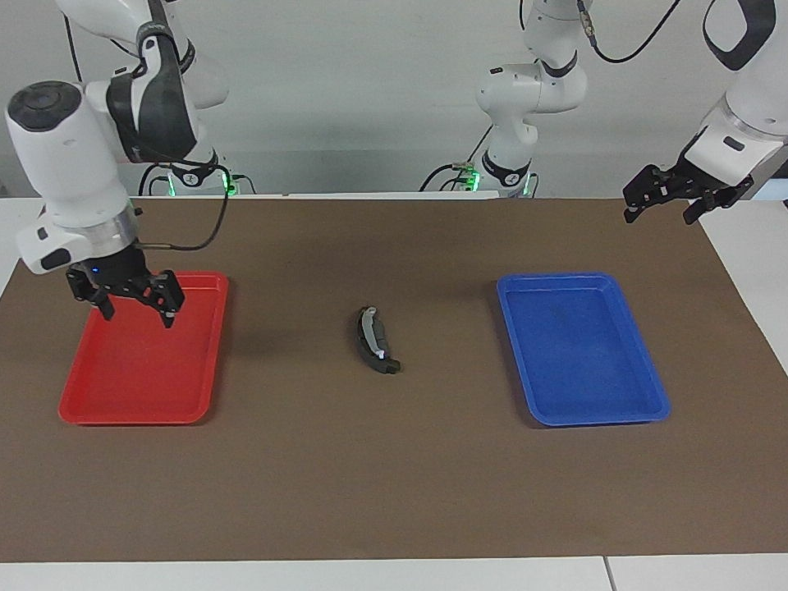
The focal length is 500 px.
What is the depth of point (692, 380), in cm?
98.0
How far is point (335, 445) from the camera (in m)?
0.889
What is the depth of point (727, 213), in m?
1.247
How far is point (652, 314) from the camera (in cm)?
106.7
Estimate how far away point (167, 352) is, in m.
0.989
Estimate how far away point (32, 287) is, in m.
1.072
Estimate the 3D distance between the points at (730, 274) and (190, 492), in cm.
122.3
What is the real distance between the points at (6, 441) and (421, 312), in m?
0.801
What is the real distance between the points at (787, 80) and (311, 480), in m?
0.811
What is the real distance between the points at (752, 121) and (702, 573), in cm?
67.6
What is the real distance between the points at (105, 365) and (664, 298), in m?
1.165
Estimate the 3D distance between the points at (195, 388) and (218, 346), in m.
0.092
